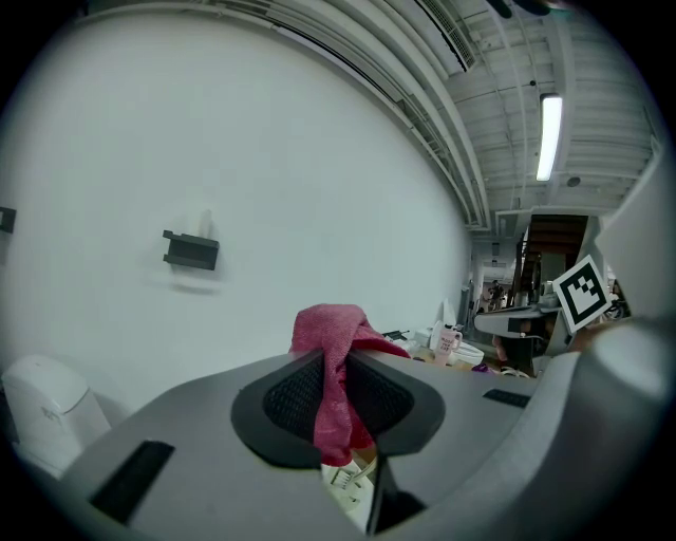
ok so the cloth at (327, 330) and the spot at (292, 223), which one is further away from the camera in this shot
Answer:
spot at (292, 223)
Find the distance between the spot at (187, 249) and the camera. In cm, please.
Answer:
38.1
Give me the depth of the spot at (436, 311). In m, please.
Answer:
1.740
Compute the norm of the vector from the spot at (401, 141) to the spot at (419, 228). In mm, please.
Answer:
815
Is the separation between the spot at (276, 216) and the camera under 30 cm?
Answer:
no
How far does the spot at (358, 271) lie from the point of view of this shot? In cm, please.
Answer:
86.6
